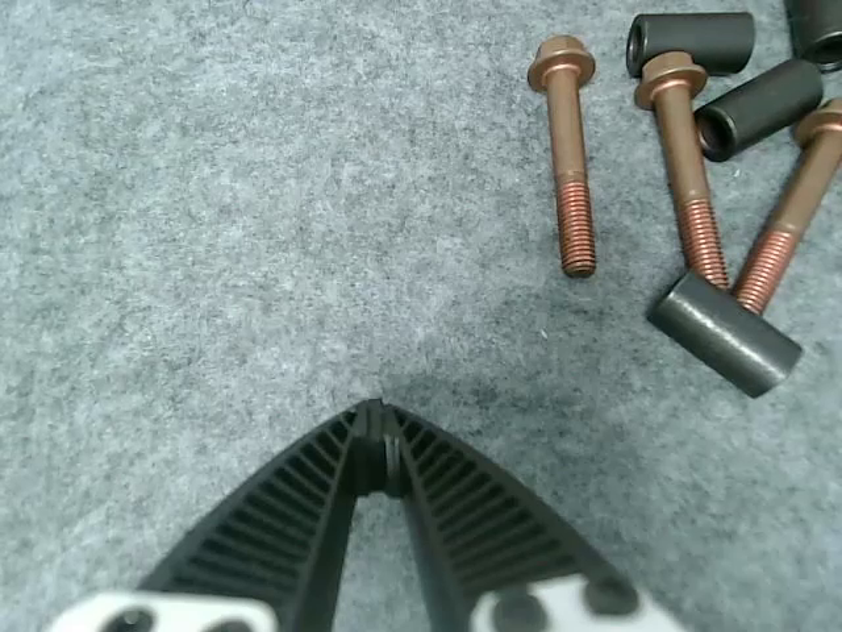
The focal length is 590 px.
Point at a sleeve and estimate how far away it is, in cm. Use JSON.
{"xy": [725, 332], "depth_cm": 15.2}
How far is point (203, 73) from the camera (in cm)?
20.2
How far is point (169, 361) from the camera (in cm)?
16.8
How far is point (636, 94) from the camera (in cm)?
18.6
